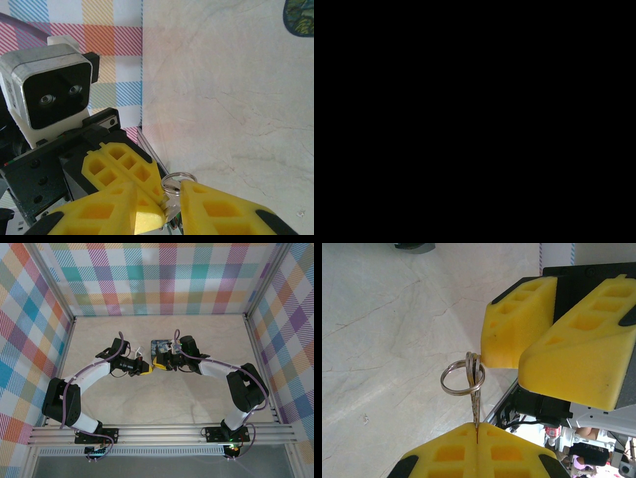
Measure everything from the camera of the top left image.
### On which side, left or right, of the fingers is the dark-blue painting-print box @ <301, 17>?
right

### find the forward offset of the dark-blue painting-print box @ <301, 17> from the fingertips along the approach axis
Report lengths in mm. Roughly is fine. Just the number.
38

